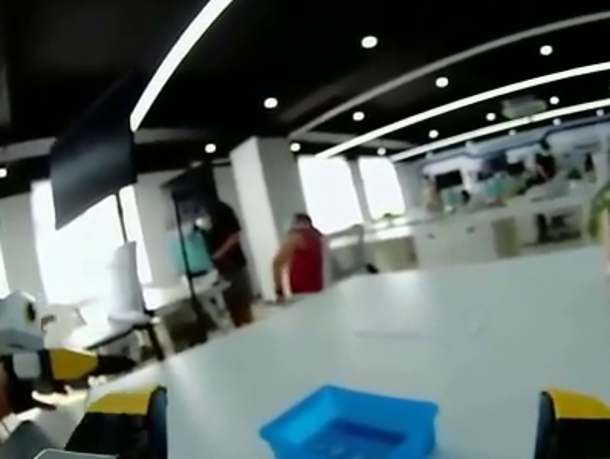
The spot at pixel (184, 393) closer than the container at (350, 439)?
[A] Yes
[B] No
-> [B]
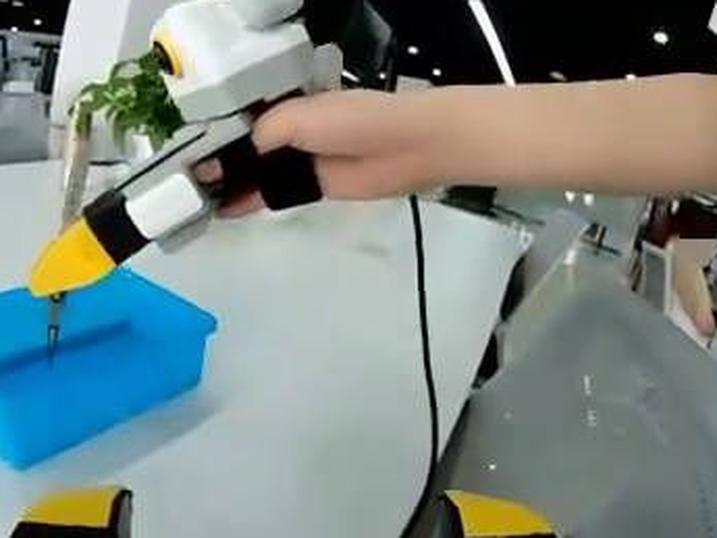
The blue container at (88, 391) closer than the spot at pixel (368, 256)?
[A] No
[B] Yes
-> [B]
